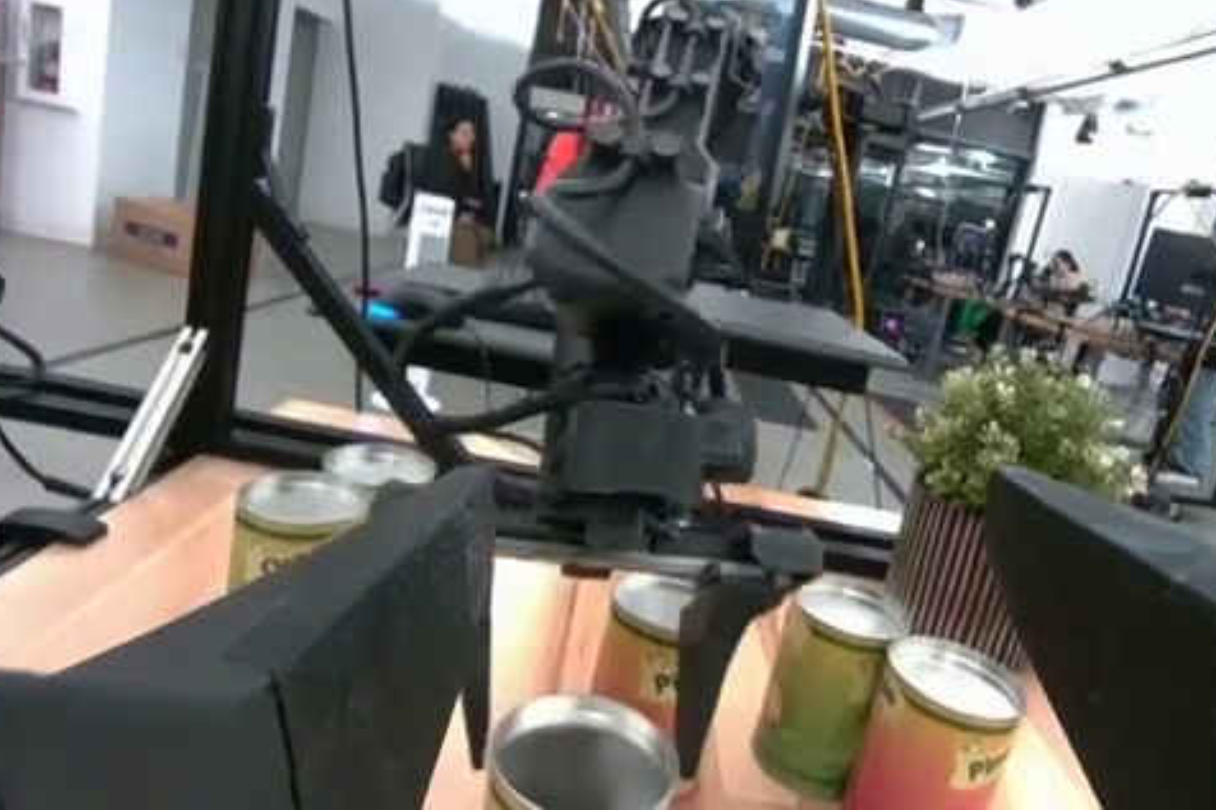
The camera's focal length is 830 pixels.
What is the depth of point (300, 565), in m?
0.075
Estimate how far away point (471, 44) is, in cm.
483.4
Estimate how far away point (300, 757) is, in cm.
6.1
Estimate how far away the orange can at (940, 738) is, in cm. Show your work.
Physical size ≈ 6.3 cm
Edges: (869, 717), (1006, 758)
Apparent size = √((1006 - 869)² + (758 - 717)²) = 143 px
Depth = focal length × physical size / apparent size = 830 × 6.3 / 143 = 36.6 cm
